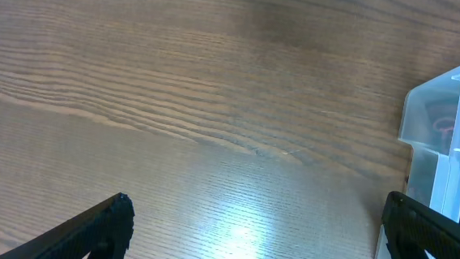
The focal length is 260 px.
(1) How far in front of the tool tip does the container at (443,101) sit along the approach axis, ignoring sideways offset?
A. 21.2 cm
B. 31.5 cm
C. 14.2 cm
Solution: C
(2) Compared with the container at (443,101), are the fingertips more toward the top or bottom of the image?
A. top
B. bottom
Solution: B
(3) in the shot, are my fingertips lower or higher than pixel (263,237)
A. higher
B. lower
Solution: A
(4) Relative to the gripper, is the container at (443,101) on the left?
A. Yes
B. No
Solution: B
